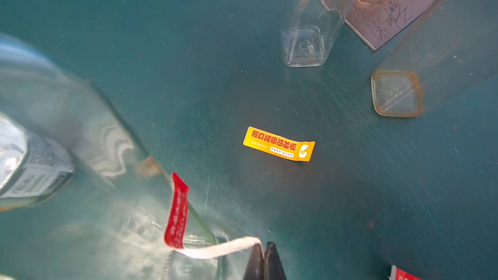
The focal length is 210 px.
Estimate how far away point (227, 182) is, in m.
0.229
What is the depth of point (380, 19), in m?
0.282
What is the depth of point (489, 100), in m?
0.251
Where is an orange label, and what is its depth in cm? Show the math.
Location: (295, 151)
Opposite edges: (244, 137), (311, 153)
Apparent size = sqrt((311 - 244)**2 + (153 - 137)**2) = 69 px
Real size ~ 7.5 cm
Distance from the camera = focal length * real size / apparent size = 210 * 7.5 / 69 = 22.8 cm
